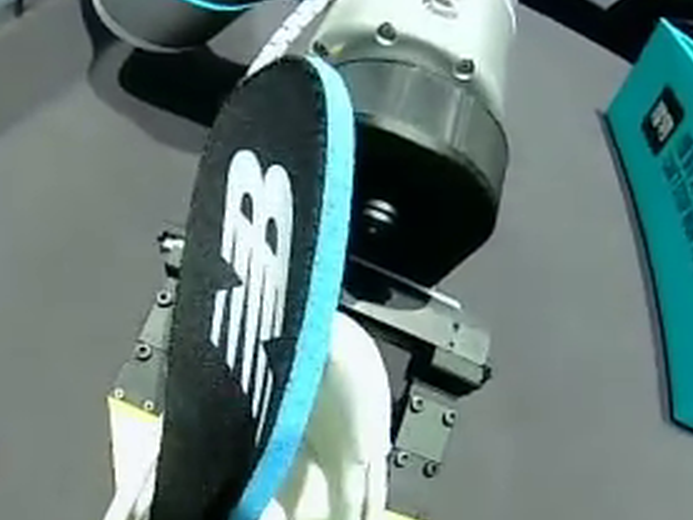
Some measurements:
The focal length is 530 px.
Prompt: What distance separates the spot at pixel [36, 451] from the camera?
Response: Roughly 186 mm.

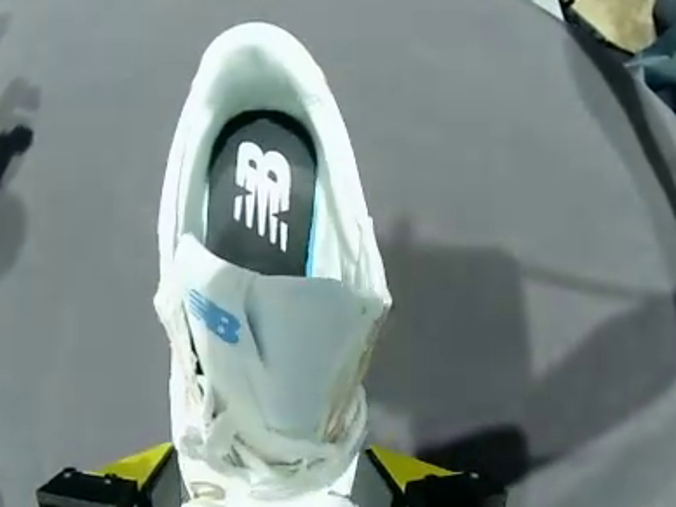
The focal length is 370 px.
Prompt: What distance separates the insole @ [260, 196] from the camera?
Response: Roughly 193 mm.

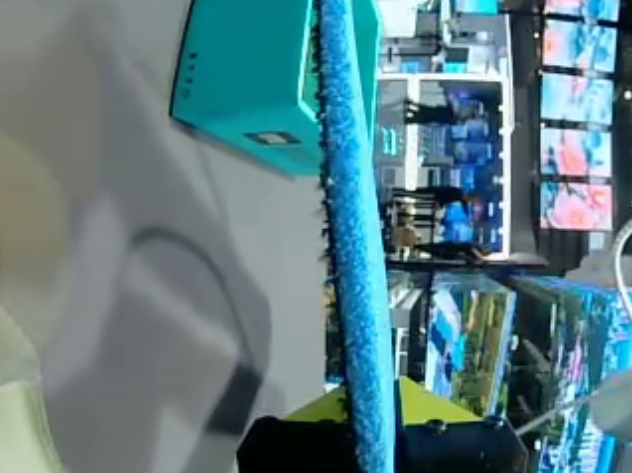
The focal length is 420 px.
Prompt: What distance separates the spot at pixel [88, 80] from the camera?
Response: Roughly 286 mm.

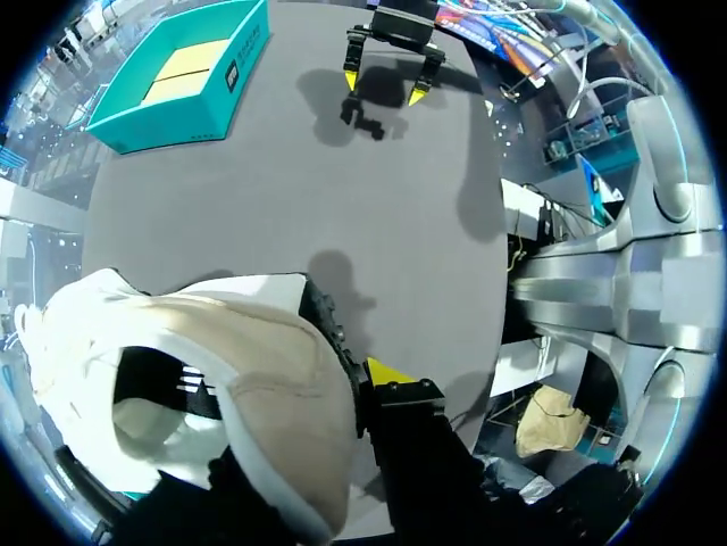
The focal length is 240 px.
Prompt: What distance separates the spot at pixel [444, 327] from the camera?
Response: Roughly 429 mm.

